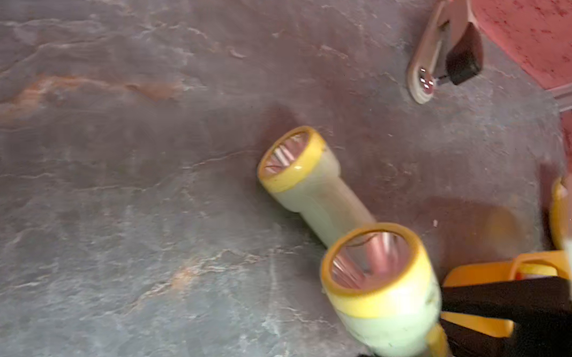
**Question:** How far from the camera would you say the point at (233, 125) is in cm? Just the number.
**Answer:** 23.3

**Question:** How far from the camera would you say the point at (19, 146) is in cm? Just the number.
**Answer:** 15.3

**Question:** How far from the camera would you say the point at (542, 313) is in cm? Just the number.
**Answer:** 16.3

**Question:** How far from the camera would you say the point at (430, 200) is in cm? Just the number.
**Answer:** 37.4

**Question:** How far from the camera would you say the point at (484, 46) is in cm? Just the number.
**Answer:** 54.0

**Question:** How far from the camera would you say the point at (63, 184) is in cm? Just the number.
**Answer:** 16.3

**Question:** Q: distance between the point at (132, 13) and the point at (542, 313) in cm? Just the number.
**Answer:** 24.5

